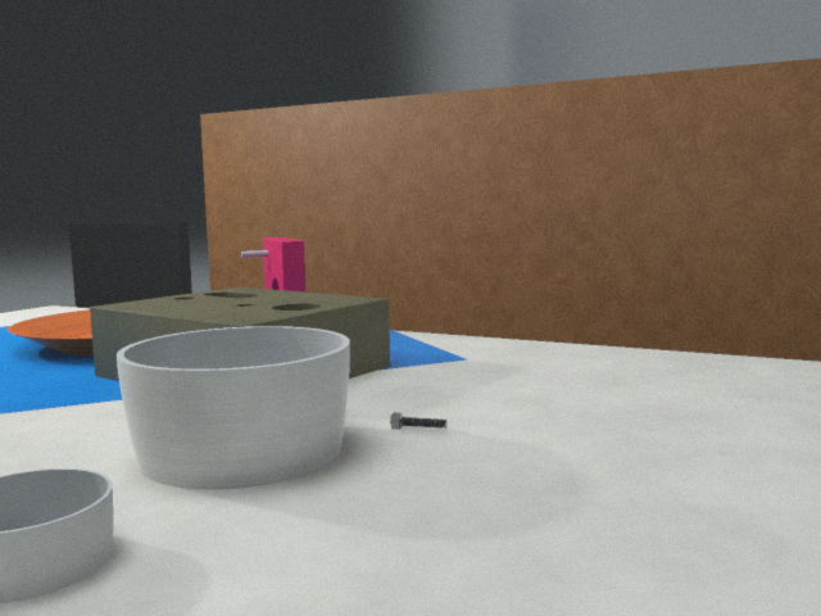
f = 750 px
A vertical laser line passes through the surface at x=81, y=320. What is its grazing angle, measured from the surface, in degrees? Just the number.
61
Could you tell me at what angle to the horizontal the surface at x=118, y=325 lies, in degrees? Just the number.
90
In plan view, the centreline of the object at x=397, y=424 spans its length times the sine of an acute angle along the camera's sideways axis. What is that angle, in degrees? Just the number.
75
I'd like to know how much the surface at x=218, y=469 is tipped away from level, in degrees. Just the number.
81
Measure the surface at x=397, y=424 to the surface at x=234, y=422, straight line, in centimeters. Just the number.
12.6
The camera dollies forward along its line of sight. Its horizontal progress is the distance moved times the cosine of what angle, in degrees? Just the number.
8
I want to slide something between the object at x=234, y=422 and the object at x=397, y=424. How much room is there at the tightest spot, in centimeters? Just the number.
3.3
